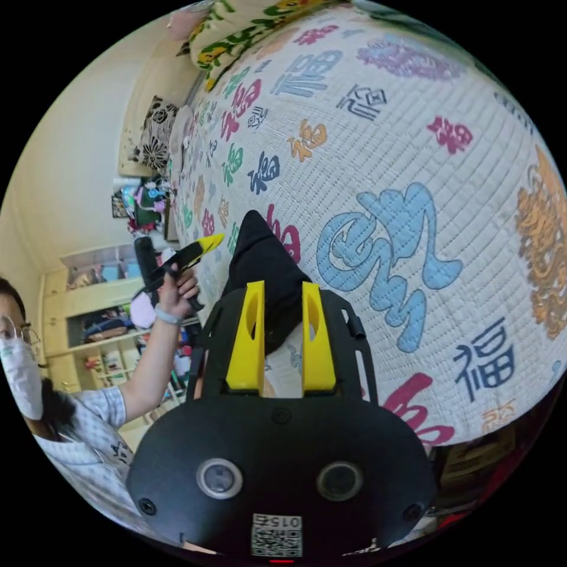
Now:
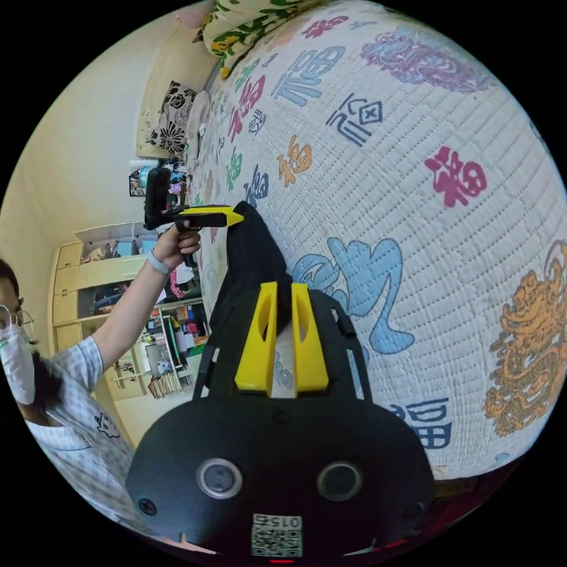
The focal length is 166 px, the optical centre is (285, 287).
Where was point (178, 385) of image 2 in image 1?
hidden
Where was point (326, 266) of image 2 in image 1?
[359, 220]
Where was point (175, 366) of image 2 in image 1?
[175, 391]
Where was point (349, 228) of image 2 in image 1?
[377, 182]
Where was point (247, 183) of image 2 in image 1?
[252, 170]
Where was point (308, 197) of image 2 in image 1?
[328, 165]
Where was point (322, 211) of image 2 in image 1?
[345, 174]
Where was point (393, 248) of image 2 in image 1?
[421, 189]
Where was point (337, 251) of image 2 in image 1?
[369, 203]
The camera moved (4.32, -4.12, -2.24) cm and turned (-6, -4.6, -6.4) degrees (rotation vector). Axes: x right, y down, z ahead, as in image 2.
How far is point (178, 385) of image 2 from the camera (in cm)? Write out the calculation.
In image 1: hidden, so can't triangulate
Depth ~ 128.2 cm
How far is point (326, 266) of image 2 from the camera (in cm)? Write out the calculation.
In image 1: (359, 220)
Lens distortion: too large to triangulate
Depth ~ 13.2 cm
